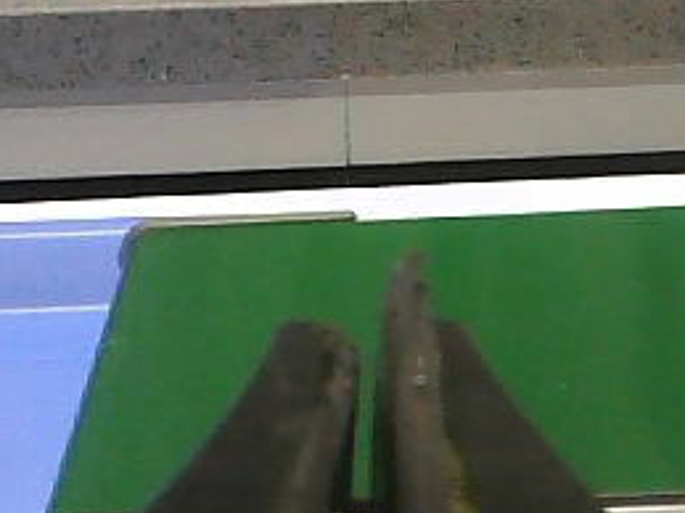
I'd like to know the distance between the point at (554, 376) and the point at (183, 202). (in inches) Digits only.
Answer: 12.0
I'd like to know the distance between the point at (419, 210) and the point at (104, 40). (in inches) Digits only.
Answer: 6.5
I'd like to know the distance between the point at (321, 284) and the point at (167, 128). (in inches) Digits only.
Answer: 9.1
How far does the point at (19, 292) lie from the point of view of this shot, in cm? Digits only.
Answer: 53.5
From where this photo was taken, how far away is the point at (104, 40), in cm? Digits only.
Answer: 59.2
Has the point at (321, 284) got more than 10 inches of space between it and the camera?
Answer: Yes
